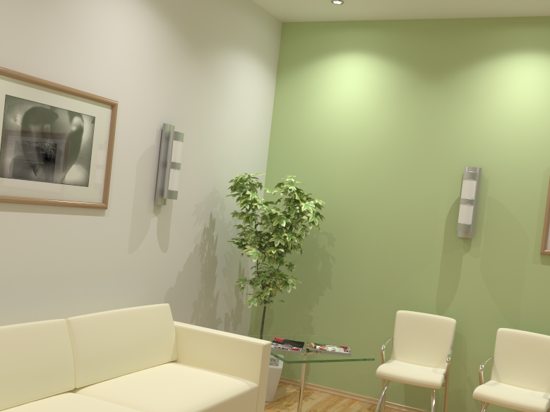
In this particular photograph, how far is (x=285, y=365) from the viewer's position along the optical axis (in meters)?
5.77

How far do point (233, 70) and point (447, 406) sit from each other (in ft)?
10.9

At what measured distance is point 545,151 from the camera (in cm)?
484

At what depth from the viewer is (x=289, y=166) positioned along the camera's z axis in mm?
5862

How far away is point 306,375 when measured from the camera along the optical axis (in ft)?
18.6

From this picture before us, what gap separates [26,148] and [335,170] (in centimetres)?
285

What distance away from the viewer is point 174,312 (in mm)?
4885

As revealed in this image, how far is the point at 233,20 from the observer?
5225 mm

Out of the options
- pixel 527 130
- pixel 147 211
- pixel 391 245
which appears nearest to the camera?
pixel 147 211

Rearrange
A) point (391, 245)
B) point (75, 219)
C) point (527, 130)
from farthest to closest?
point (391, 245) > point (527, 130) > point (75, 219)

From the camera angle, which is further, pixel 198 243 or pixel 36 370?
pixel 198 243

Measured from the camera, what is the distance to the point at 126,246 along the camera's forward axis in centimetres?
432

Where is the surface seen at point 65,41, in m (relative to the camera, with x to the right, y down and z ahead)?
(-1.20, -0.94, 3.70)

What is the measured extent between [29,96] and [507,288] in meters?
3.71

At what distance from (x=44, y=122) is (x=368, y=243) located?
2921mm

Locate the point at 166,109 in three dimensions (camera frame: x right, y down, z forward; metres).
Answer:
(-0.77, -0.69, 4.57)

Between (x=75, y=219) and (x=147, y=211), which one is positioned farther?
(x=147, y=211)

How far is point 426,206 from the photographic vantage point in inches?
207

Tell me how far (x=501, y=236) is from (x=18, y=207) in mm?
3542

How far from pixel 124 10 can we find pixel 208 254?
203 centimetres

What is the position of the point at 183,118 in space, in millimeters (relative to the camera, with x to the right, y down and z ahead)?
(-679, -651, 4760)

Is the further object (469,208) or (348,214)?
(348,214)

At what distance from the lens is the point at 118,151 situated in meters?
4.18
